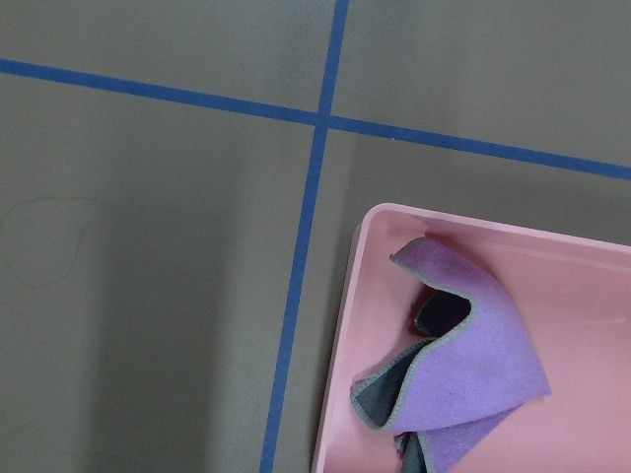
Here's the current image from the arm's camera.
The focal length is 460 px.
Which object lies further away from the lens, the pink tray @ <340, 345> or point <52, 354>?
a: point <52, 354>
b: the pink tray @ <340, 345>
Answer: a
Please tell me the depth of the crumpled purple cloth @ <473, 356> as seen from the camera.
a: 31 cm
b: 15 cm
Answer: a
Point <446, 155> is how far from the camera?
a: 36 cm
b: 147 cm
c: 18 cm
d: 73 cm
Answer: a
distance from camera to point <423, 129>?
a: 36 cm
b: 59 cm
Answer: a
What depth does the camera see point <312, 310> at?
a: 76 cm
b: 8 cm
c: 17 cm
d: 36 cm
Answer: d
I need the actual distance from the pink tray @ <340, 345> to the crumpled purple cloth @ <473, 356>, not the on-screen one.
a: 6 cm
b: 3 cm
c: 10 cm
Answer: c
